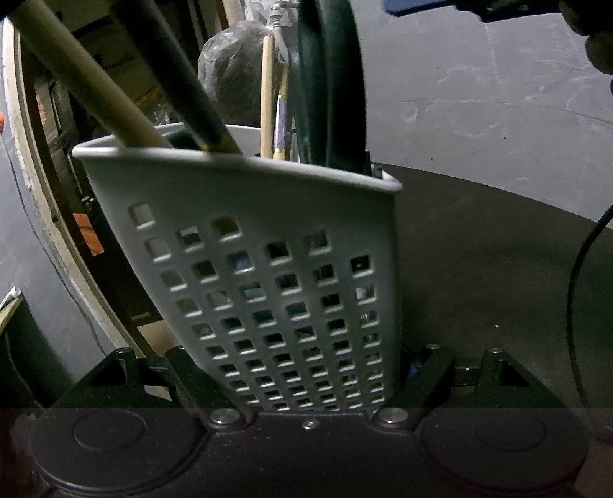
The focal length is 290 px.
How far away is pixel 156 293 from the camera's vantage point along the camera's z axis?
2.86 inches

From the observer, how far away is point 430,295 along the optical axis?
0.231 metres

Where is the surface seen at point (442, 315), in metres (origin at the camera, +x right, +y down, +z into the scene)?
(0.105, 0.041, 0.209)

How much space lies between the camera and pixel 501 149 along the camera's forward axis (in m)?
0.354

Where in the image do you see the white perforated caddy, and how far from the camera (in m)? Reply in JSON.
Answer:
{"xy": [267, 268], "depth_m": 0.072}

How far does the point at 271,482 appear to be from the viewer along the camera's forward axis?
0.040 meters

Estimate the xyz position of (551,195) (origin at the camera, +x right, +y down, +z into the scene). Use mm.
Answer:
(359, -103, 305)

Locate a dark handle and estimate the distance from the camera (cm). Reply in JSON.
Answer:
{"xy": [179, 77], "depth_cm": 4.2}

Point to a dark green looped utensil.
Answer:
(329, 77)

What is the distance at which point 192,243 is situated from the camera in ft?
0.223

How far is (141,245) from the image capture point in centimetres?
6.5

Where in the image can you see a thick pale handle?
[77, 77]

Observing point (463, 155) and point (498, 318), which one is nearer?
point (498, 318)

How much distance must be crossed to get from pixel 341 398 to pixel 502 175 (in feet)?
1.485

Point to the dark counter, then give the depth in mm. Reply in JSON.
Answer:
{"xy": [478, 268], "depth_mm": 243}

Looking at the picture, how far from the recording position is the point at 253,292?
78mm

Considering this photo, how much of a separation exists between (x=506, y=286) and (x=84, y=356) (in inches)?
44.36

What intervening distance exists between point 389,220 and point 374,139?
25.14 inches

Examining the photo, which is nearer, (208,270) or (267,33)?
(208,270)

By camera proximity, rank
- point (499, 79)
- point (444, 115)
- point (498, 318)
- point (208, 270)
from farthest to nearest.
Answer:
point (444, 115)
point (499, 79)
point (498, 318)
point (208, 270)

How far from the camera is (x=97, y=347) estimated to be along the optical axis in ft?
2.461
